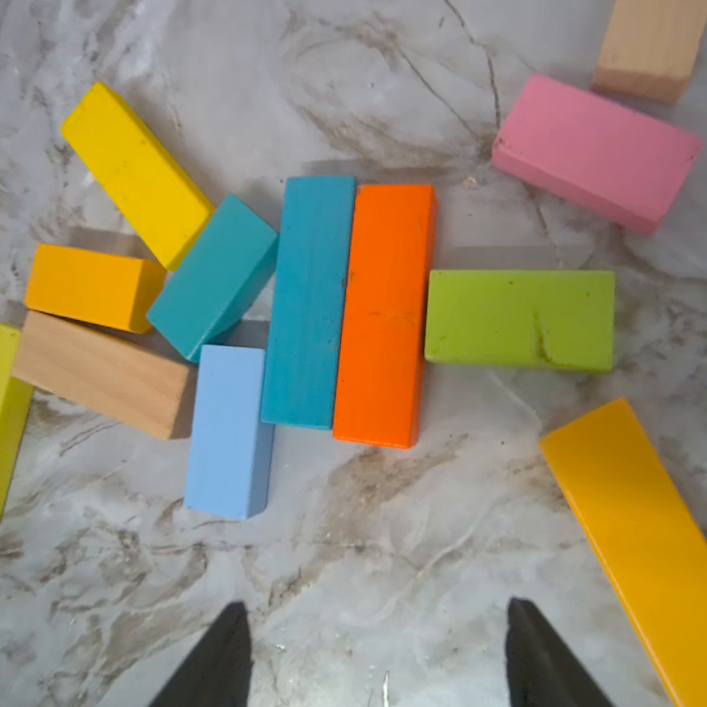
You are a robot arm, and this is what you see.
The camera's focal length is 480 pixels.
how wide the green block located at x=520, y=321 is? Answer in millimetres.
30 millimetres

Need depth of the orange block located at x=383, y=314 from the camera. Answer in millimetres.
172 millimetres

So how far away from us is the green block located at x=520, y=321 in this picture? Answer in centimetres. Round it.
16 centimetres

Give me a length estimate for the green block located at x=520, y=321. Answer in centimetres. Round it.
6 centimetres

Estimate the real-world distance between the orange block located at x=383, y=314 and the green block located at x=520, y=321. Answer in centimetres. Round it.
5 centimetres

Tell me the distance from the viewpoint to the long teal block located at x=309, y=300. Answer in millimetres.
180 millimetres

